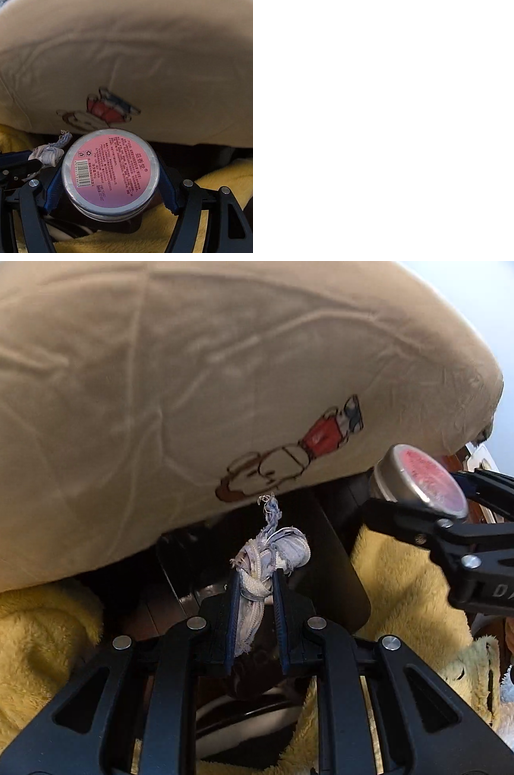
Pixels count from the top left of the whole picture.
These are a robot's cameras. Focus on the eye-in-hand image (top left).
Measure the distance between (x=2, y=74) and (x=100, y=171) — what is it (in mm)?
145

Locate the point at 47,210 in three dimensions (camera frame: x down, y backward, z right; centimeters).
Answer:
(4.5, -5.6, -3.9)

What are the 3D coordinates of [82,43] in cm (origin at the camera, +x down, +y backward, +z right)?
(-5.7, -8.2, -2.9)

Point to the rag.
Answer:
(48, 152)

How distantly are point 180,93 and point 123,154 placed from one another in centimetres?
6.9

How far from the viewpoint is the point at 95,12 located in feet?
0.214

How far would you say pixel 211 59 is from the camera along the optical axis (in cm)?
7.7

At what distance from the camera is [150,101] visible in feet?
0.414

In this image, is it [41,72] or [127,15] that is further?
[41,72]

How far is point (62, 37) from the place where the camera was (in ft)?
0.256

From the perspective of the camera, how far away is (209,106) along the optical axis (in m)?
0.119

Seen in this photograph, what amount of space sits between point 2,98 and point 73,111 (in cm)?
11.1

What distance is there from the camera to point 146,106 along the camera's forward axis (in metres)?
0.135

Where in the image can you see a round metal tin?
(110,173)

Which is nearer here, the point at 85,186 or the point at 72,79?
the point at 85,186

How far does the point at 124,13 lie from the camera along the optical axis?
6.5 centimetres

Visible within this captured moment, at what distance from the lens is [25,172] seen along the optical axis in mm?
112

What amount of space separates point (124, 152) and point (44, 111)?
5.32 inches

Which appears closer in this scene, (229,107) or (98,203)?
(98,203)
